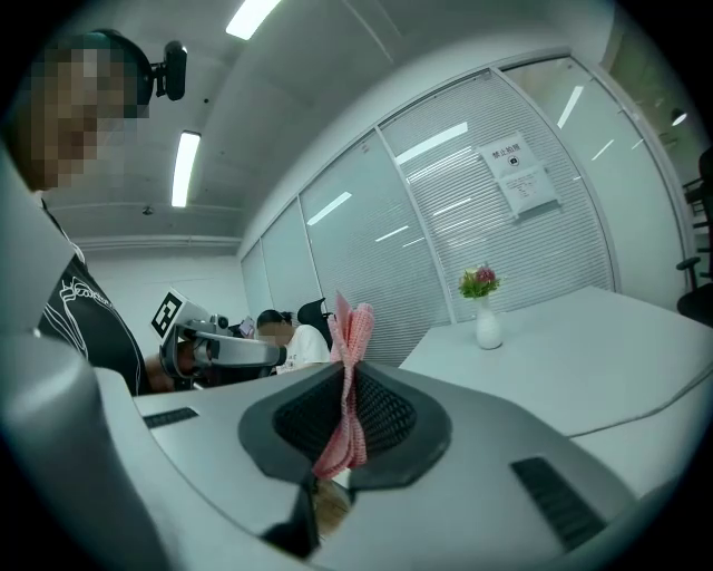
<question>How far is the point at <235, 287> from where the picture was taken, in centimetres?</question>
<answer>321.9 centimetres.</answer>
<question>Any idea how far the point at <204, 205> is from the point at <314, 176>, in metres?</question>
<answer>2.668 metres.</answer>
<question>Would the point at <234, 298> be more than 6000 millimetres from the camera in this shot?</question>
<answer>No.</answer>
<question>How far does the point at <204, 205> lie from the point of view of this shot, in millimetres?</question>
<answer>2517 millimetres.</answer>
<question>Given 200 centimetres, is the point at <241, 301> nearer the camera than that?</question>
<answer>No.</answer>
